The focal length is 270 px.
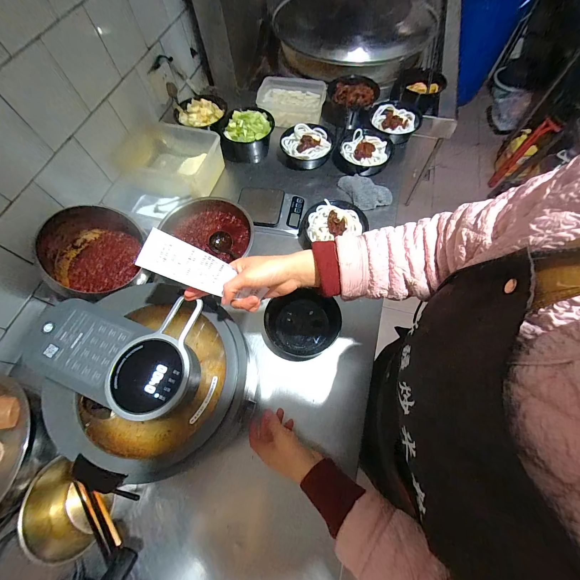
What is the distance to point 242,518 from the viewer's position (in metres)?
0.494

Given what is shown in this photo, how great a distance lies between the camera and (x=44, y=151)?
609 mm

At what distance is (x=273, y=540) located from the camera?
0.477m

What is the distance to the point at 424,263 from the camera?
0.366 m

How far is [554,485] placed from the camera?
14.4cm

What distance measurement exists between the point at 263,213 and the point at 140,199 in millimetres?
386

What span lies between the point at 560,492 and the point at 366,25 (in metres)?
1.820

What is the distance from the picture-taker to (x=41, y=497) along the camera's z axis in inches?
17.72

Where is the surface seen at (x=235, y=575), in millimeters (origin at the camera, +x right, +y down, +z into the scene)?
(-95, 498, 465)

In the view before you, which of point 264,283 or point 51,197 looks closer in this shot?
point 264,283

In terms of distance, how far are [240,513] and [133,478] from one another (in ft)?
0.755

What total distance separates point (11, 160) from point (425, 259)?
830 millimetres

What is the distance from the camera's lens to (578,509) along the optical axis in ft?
0.444

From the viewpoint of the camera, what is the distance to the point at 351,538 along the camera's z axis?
32.2cm

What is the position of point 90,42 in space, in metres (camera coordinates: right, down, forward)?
(-0.490, -0.607, 0.655)

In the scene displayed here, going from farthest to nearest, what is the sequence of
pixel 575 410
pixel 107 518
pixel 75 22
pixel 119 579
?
pixel 75 22, pixel 107 518, pixel 119 579, pixel 575 410

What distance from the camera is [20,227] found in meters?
0.593

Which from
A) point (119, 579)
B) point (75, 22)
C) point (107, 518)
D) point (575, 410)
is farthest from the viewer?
point (75, 22)

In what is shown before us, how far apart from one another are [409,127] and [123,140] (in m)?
0.920

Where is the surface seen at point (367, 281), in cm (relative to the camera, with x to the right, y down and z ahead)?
(11.1, -1.2, 38.2)

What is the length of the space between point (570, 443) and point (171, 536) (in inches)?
24.86

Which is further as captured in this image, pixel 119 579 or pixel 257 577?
pixel 257 577

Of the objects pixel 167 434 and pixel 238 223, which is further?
pixel 238 223
